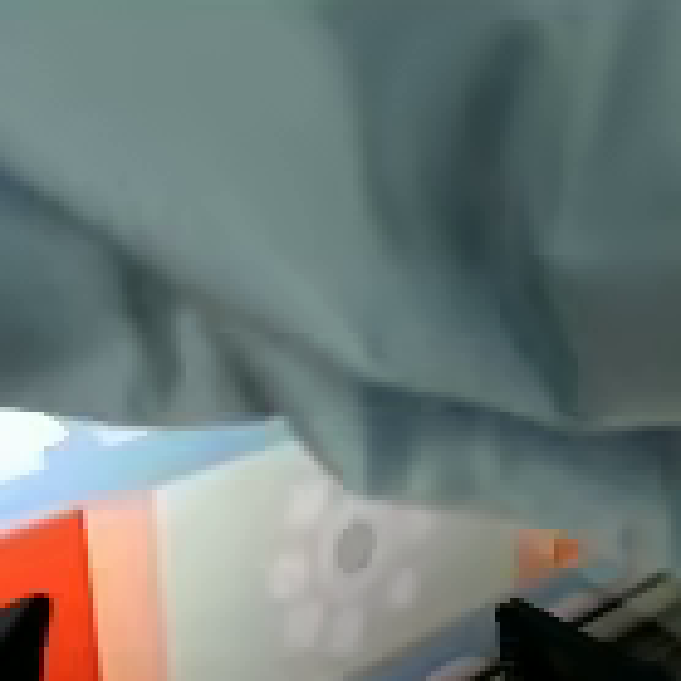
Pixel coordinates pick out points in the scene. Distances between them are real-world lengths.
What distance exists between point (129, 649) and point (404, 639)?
0.091m

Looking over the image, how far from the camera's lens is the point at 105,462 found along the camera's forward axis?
23.4 cm

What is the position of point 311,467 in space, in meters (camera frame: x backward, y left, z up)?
(-0.276, 0.007, -0.030)

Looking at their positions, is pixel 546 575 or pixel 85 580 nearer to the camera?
pixel 85 580

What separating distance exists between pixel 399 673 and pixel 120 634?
0.323 ft

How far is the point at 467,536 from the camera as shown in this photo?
1.060 ft

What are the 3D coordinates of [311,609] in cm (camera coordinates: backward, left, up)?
(-28.8, 0.7, -6.7)

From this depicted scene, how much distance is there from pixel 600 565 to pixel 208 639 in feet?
0.508

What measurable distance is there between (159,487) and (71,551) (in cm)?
2.4

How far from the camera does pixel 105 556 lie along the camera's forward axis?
240 millimetres

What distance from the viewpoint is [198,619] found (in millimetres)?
263

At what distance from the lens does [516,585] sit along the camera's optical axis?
34.5 cm

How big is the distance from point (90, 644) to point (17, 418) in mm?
56

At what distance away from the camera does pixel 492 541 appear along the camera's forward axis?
332 mm

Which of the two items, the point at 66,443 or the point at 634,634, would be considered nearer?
the point at 66,443

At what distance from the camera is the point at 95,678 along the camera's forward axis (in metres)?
0.246

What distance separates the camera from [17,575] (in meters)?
0.225

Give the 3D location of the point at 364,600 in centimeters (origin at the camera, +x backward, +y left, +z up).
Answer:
(-30.1, -0.6, -6.7)

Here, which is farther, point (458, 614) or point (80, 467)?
point (458, 614)

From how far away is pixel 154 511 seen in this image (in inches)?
9.70
